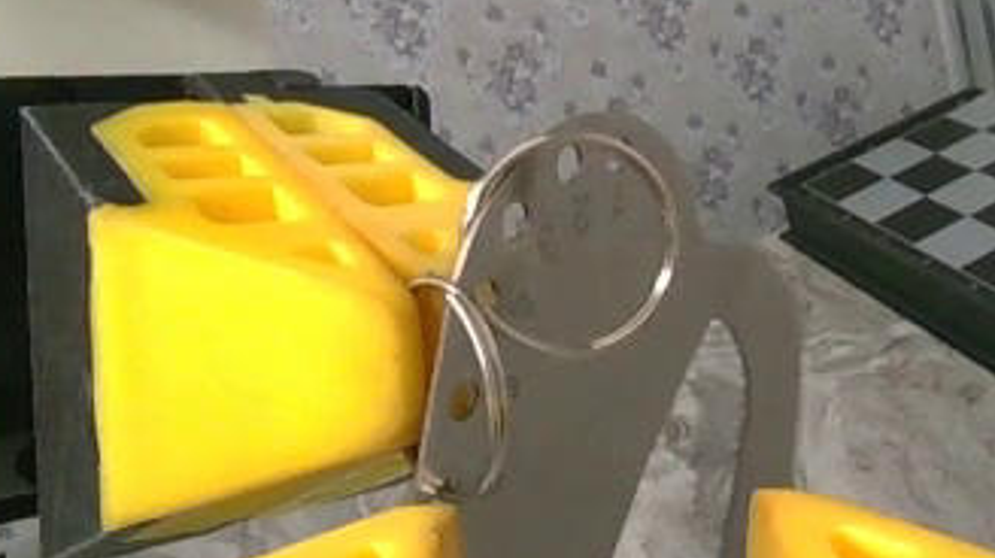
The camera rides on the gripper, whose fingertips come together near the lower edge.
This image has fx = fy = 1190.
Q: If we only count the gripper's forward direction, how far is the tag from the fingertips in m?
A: 0.027 m
